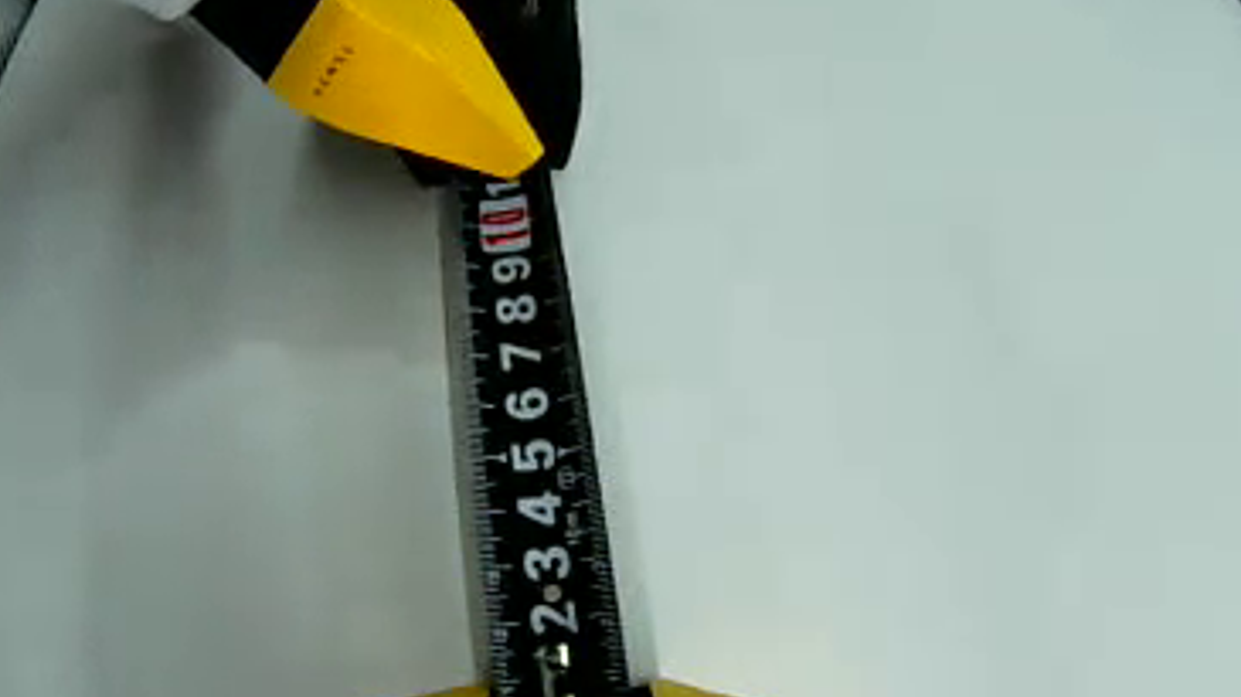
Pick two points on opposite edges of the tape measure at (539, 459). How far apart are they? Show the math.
True span: about 2.3 cm
Endpoints: (463, 471), (594, 452)
Apparent span = sqrt((594 - 463)^2 + (471 - 452)^2) = 132 px
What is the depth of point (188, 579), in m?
0.14
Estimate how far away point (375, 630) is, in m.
0.13
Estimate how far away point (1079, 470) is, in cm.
14.2
